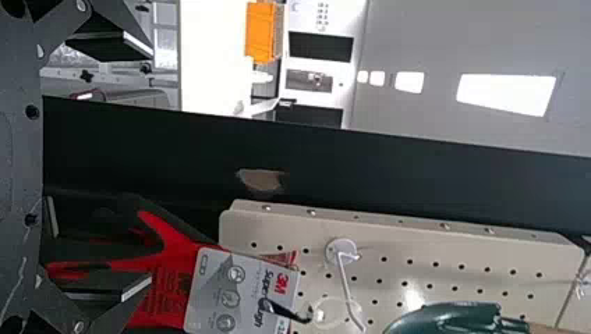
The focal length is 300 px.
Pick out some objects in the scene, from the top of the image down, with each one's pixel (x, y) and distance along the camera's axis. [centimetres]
- white pegboard hook: [340, 252], 32.9 cm
- beige metal pegboard: [407, 263], 33.6 cm

